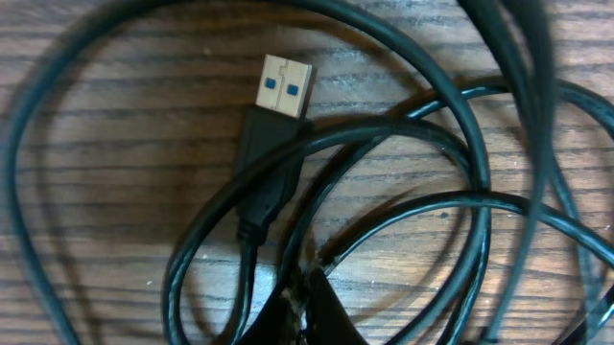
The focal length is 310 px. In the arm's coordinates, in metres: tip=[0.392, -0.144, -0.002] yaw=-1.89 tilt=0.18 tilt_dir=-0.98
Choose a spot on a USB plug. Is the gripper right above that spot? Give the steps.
USB plug: pixel (275, 124)
Spot straight below the gripper: (303, 273)
Offset right in the picture ~ -0.008 m
Offset up in the picture ~ 0.049 m
Picture right, in the arm's axes = (cos(yaw), sin(yaw)) = (cos(-1.89), sin(-1.89)) = (-0.314, -0.949)
Picture up, in the arm's axes = (-sin(yaw), cos(yaw)) = (0.949, -0.314)
Move = offset right * picture right + offset up * picture up = -0.008 * (-0.314, -0.949) + 0.049 * (0.949, -0.314) = (0.049, -0.008) m
Goal = tip + move = (0.392, -0.144) + (0.049, -0.008) = (0.441, -0.152) m
Distance to move = sqrt(0.049**2 + (-0.008)**2) = 0.050 m
Lined up (within 0.02 m)? 0.050 >= 0.02, so no
